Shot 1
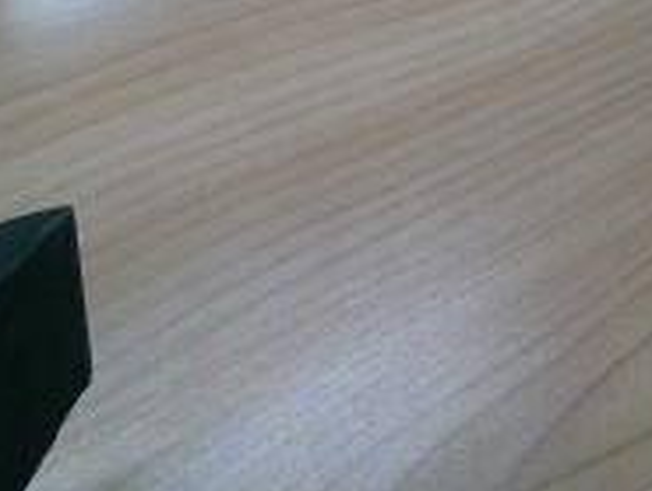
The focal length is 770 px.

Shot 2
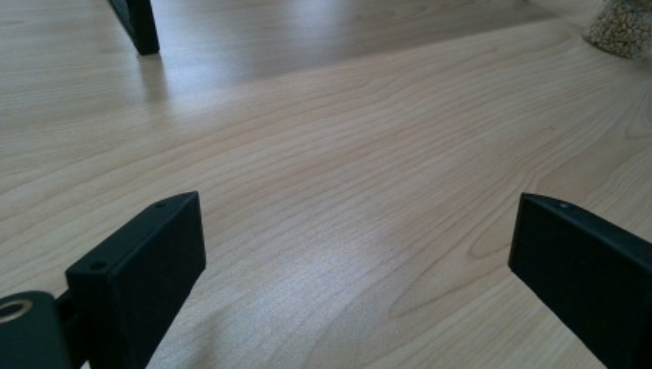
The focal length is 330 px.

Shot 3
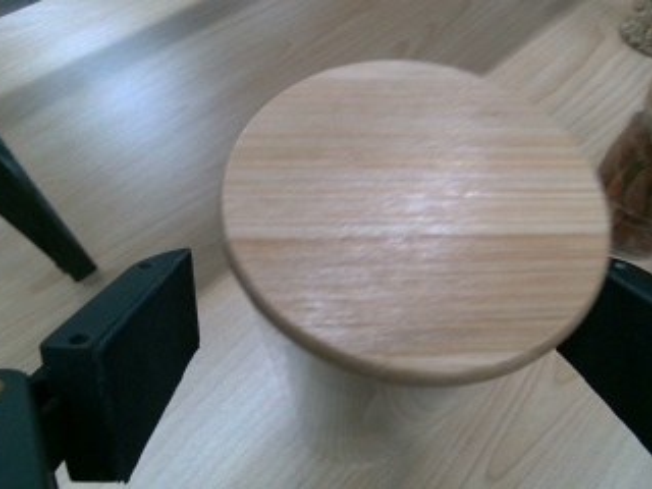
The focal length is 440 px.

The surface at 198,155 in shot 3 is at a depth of 13 inches.
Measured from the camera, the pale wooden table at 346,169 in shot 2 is 8 inches away.
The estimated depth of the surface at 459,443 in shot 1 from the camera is 6 inches.
